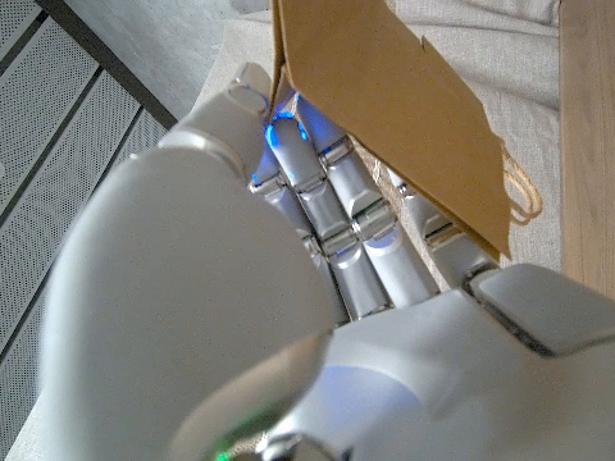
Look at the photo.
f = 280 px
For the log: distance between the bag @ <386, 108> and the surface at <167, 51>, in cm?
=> I'd say 137.6 centimeters.
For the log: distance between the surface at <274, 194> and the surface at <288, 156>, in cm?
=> I'd say 1.5 centimeters.
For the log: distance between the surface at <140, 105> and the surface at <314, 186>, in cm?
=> I'd say 160.7 centimeters.
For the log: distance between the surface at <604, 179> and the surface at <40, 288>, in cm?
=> I'd say 162.3 centimeters.
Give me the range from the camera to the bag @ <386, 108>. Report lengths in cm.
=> Depth: 10.1 centimeters.
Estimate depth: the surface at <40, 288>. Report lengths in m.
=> 1.179 meters from the camera.
